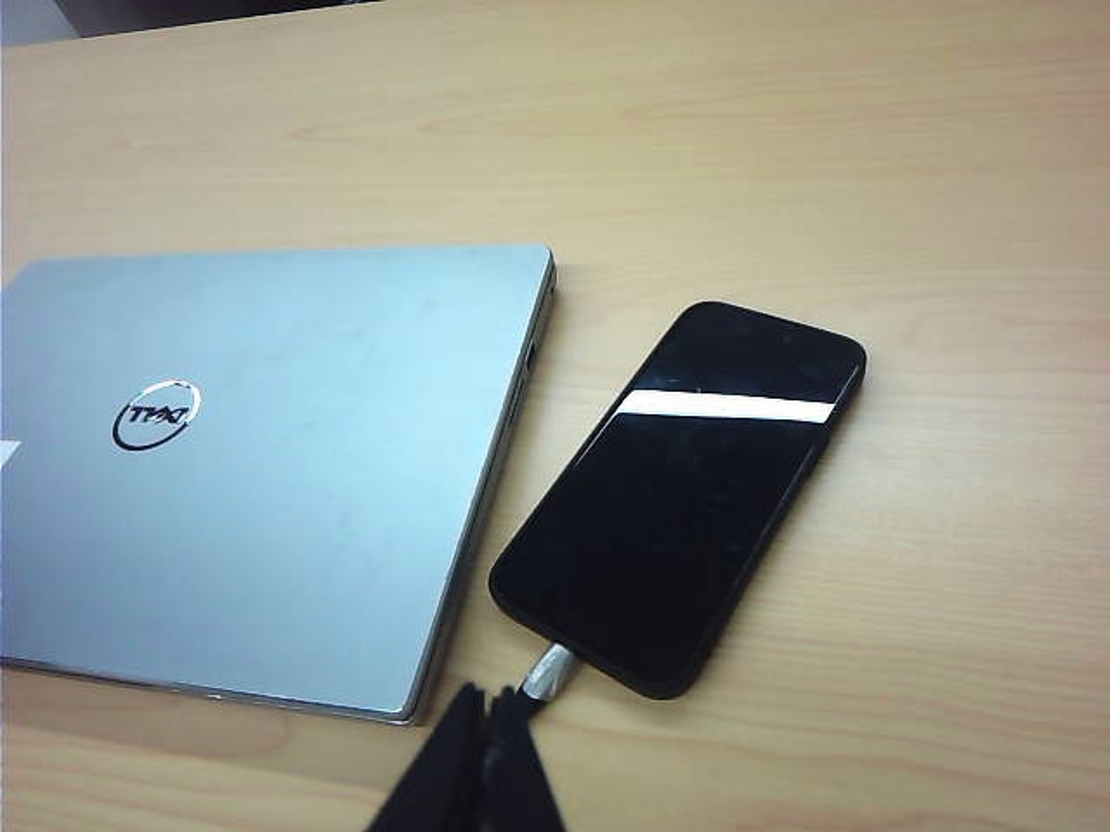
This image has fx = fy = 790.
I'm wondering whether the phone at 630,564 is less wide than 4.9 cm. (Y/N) N
